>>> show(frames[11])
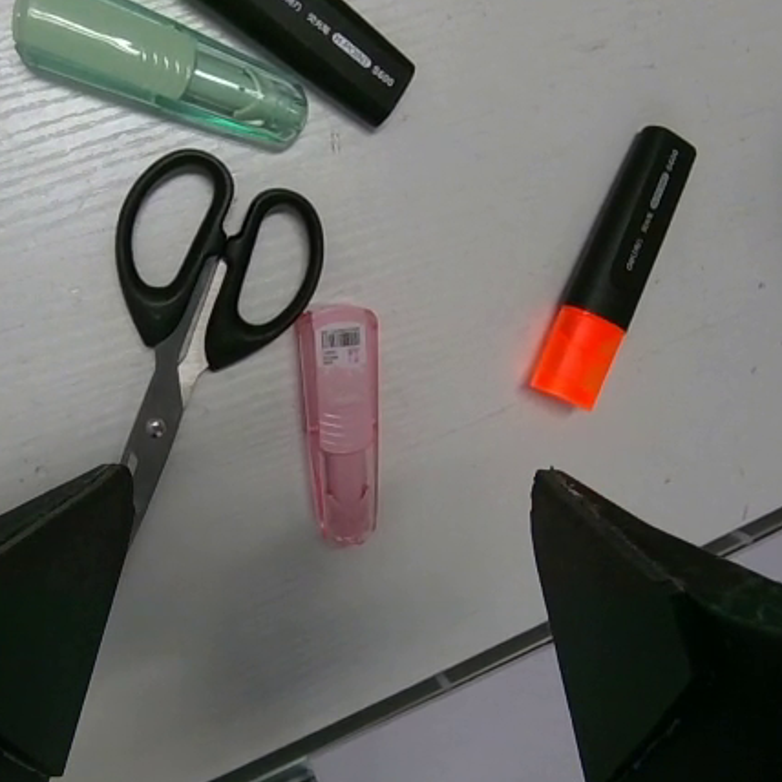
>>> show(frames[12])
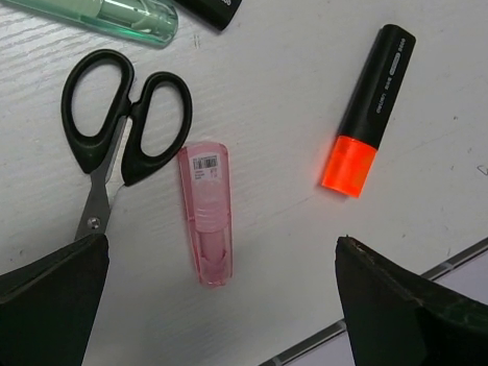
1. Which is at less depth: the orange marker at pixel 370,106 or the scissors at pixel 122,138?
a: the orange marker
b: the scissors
b
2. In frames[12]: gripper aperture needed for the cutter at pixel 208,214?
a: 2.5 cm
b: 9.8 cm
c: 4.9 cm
a
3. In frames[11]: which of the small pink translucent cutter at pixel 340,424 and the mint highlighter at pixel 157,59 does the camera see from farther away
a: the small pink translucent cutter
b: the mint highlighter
a
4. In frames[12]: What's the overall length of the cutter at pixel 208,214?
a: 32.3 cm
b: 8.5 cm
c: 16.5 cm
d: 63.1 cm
b
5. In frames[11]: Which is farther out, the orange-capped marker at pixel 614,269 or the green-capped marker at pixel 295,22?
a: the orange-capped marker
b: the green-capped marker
a
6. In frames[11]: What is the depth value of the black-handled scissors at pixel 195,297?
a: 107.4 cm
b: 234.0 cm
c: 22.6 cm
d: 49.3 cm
c
